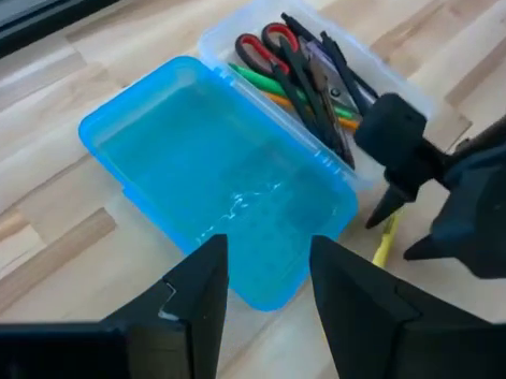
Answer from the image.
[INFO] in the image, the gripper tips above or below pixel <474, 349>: above
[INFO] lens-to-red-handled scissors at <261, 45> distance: 0.392 meters
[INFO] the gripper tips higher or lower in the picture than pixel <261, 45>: lower
